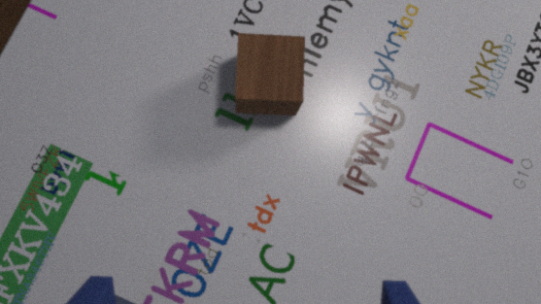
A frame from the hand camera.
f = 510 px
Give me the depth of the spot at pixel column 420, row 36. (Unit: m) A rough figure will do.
0.33
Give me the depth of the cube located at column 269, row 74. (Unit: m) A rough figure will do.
0.28
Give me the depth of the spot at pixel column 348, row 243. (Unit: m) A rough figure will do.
0.31
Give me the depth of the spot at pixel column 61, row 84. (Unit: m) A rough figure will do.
0.31
